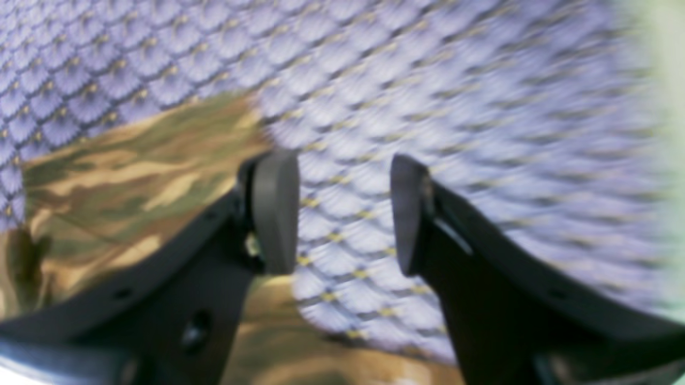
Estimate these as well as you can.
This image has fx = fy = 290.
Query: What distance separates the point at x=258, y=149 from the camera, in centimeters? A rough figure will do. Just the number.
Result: 19
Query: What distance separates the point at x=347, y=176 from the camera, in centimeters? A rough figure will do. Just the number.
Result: 19
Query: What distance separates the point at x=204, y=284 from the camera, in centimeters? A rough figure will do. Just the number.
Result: 7
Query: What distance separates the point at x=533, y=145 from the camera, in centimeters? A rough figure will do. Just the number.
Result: 18
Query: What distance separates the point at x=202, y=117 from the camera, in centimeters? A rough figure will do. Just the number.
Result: 20
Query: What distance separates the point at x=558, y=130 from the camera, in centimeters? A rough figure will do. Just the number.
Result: 18
